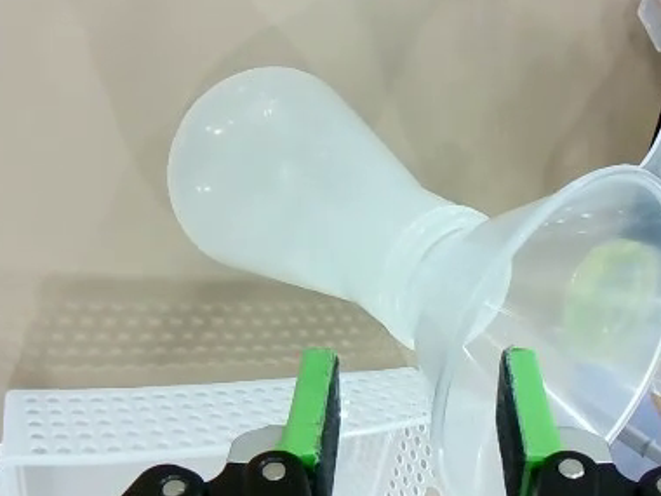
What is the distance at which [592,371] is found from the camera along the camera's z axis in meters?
0.173

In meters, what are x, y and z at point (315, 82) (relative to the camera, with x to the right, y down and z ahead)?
(-0.009, -0.087, 0.324)

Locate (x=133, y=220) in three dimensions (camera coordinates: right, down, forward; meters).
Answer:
(-0.099, -0.013, 0.306)

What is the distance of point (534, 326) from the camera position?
0.589 ft

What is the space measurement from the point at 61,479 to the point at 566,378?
29.2cm

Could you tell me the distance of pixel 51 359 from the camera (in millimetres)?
307

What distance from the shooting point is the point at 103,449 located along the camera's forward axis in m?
0.265

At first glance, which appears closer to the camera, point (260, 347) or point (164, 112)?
point (164, 112)

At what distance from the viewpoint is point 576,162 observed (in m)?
0.441

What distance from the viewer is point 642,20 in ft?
1.375

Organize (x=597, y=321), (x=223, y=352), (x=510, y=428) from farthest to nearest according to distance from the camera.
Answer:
(x=223, y=352)
(x=597, y=321)
(x=510, y=428)

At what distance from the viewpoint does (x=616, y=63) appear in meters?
0.427

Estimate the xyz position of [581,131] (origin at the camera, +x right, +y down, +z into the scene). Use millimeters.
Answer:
(183, -86, 431)

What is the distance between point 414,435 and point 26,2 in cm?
35.9

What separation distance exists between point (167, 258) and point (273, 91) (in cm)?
10.1

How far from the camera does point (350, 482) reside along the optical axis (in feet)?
1.453

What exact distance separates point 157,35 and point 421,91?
0.157 m

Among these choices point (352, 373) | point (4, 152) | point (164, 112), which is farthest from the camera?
point (352, 373)

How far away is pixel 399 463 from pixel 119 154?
0.294 metres

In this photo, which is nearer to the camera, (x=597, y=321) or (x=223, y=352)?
(x=597, y=321)

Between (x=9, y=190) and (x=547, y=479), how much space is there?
26.6 cm

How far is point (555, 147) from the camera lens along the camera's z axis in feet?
1.388

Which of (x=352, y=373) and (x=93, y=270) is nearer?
(x=93, y=270)
